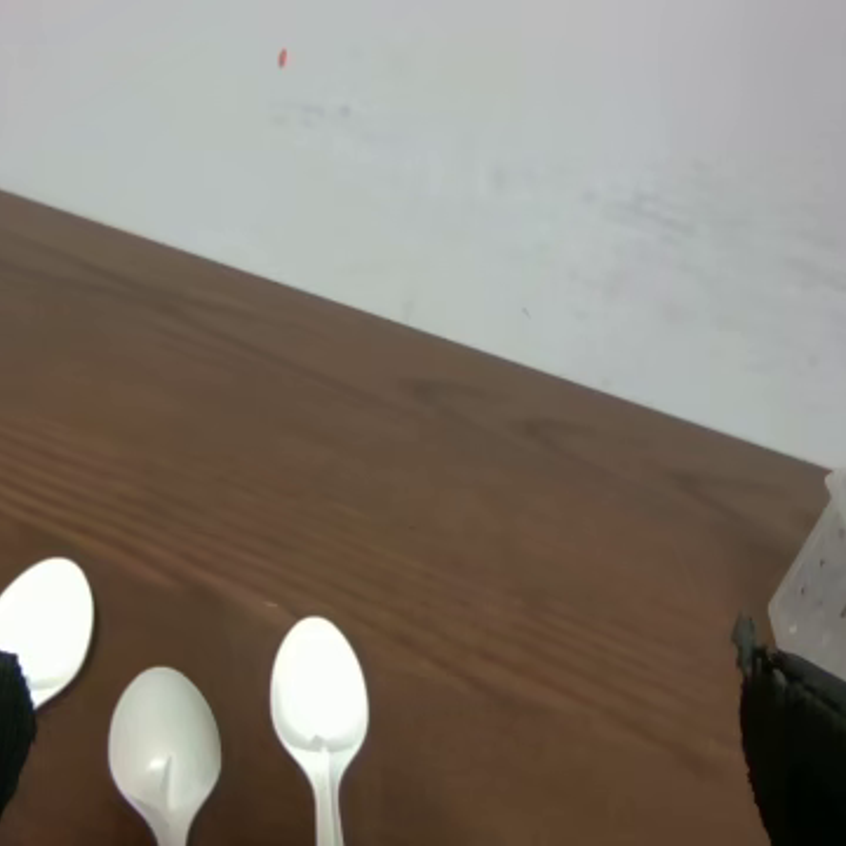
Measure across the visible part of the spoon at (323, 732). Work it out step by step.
True span: about 3.3 cm
Endpoints: (276, 732), (365, 732)
Span in pixels = 365 - 276 = 89 px
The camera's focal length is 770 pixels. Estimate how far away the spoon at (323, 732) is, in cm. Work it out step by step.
Distance from the camera = focal length * true span / span in pixels = 770 * 3.3 / 89 = 28.6 cm
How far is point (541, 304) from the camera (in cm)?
58.5
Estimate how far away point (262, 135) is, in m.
0.564
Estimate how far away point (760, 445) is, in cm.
61.3
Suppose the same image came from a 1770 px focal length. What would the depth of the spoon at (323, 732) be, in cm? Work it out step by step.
Distance from the camera = focal length * true span / span in pixels = 1770 * 3.3 / 89 = 65.6 cm
